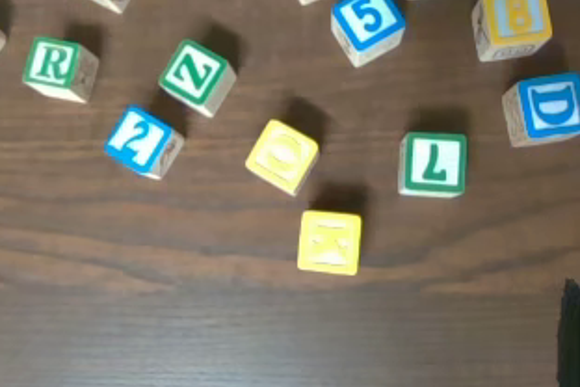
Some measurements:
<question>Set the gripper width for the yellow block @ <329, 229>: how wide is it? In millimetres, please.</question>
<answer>30 mm</answer>
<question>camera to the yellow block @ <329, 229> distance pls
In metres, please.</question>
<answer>Roughly 0.310 m from the viewpoint.</answer>
